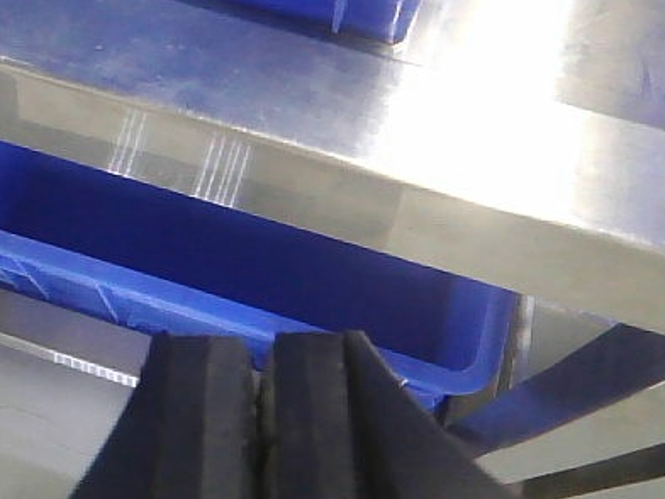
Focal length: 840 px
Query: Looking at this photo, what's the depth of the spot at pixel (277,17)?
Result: I'd say 0.259 m.
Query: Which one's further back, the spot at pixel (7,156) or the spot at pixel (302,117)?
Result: the spot at pixel (7,156)
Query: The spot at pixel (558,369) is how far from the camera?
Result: Roughly 0.422 m from the viewpoint.
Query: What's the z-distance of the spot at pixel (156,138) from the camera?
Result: Looks like 0.251 m.
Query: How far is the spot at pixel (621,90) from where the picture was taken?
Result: The camera is 0.267 m from the spot at pixel (621,90).
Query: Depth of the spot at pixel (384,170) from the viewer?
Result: The spot at pixel (384,170) sits about 0.234 m away.
